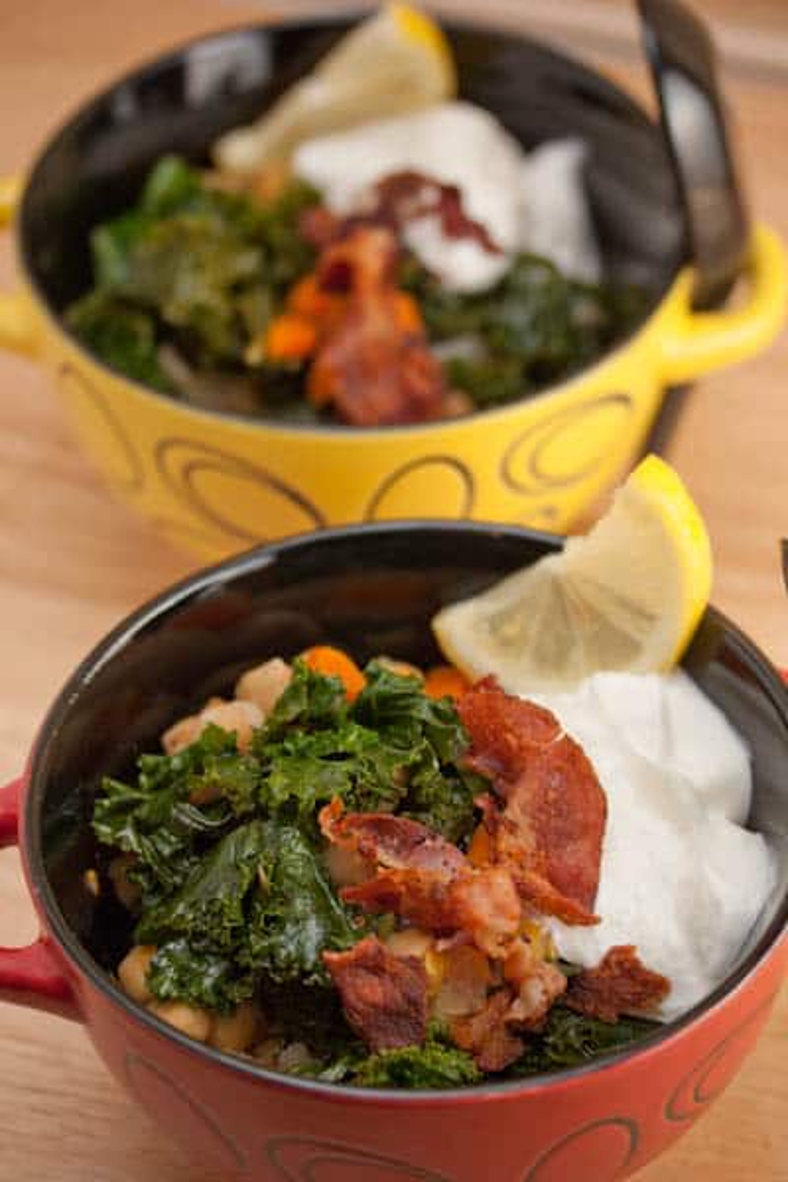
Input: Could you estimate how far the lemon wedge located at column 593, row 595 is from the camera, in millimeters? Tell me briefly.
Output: 457 mm.
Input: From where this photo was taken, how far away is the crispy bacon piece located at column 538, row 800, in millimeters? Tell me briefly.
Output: The crispy bacon piece located at column 538, row 800 sits about 422 mm away.
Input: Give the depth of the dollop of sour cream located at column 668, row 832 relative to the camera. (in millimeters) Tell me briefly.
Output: Somewhere near 431 mm.
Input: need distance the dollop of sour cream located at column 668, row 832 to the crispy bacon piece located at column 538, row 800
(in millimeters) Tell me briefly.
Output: About 25 mm, straight-line.
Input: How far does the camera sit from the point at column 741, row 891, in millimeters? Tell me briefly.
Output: It's roughly 423 mm from the lens.
